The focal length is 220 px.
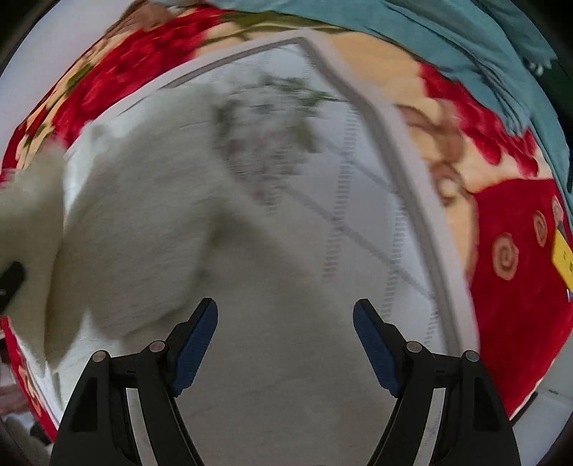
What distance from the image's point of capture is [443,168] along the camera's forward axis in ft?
0.453

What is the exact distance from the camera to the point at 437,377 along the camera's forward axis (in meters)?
0.055

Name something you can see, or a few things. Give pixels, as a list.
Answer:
- mat [376, 200]
- garment [136, 214]

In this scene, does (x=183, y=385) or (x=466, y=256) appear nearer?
(x=183, y=385)

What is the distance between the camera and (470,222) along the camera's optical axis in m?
0.131

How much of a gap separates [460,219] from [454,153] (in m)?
0.060

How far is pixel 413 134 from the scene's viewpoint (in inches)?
5.59

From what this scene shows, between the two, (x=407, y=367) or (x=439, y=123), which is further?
(x=439, y=123)

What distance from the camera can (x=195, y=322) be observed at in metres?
0.086

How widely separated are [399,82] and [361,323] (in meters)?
0.213

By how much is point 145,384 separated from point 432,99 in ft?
0.926

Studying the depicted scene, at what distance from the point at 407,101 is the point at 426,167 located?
71mm

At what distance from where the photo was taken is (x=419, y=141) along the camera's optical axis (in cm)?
14.1

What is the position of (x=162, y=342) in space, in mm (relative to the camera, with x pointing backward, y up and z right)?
(-70, -39, -48)

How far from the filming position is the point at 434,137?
14.1 centimetres

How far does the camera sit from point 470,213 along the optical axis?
0.431 feet

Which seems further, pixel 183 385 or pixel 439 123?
pixel 439 123

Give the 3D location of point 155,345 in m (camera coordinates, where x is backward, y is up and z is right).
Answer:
(-0.068, -0.040, -0.051)
